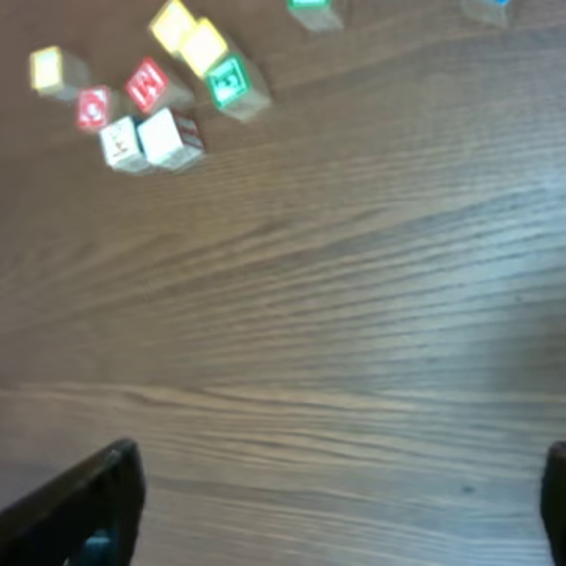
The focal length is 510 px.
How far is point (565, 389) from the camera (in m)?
0.293
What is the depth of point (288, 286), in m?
0.359
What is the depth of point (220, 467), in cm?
38.3
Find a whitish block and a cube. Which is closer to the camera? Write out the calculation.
Whitish block: pixel (58, 71), depth ≈ 40.2 cm
Cube: pixel (238, 87), depth ≈ 33.7 cm
Comparison: 33.7 < 40.2
Closer to the camera: cube
